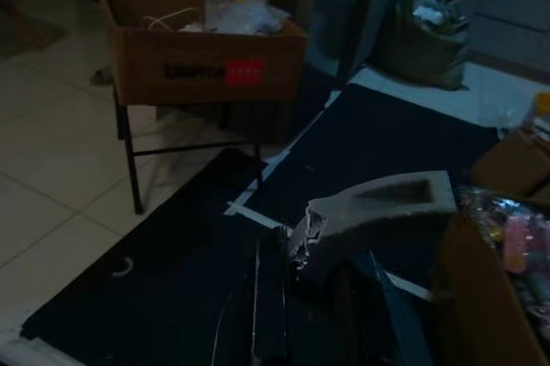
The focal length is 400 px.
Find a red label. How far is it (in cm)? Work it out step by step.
Position in the image: (241, 72)
Endpoints: (226, 72), (263, 72)
Span in the image = 263 - 226 = 37 px
Actual span: about 9.1 cm
Depth = focal length * actual span / span in the image = 400 * 9.1 / 37 = 98.4 cm
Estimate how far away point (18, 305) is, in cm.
89.7
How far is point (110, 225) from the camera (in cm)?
112.2
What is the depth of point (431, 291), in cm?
107.3
